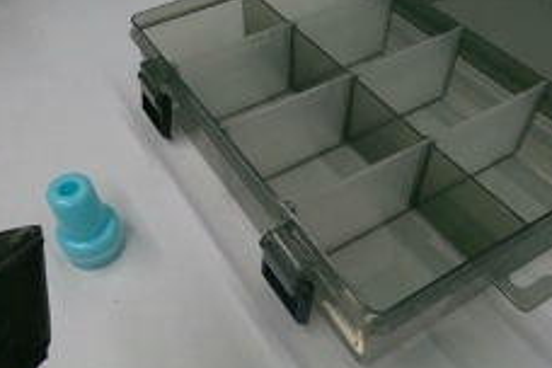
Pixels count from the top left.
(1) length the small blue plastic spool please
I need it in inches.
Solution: About 1.6 inches
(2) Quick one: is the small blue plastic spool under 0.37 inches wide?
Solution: No
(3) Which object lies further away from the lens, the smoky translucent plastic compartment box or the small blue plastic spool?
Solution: The smoky translucent plastic compartment box
